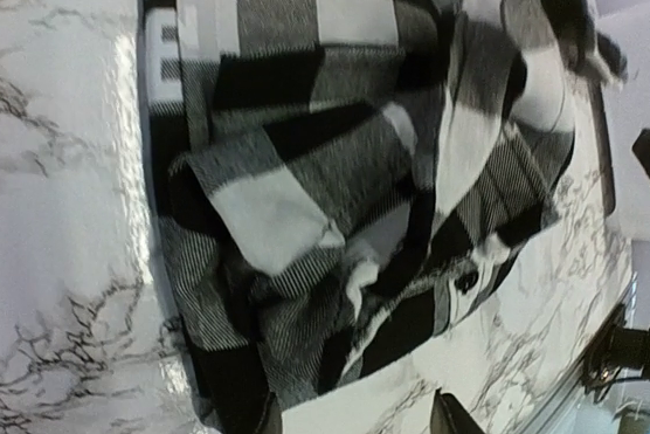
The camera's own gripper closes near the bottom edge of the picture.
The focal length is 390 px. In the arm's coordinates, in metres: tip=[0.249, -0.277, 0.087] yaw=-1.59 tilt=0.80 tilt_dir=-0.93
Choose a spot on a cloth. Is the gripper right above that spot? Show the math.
Cloth: pixel (361, 116)
Going straight down, the gripper lands at: (312, 389)
Gap right in the picture: about 0.031 m
Gap up in the picture: about 0.088 m
Picture right, in the arm's axes = (cos(yaw), sin(yaw)) = (cos(-1.59), sin(-1.59)) = (-0.019, -1.000)
Picture up, in the arm's axes = (-sin(yaw), cos(yaw)) = (1.000, -0.019)
Move = gap right * picture right + gap up * picture up = 0.031 * (-0.019, -1.000) + 0.088 * (1.000, -0.019) = (0.087, -0.033) m
New position = tip + move = (0.249, -0.277) + (0.087, -0.033) = (0.336, -0.310) m
Length of the move = sqrt(0.087^2 + (-0.033)^2) = 0.093 m
Lined up (within 0.02 m)? 0.093 >= 0.02, so no
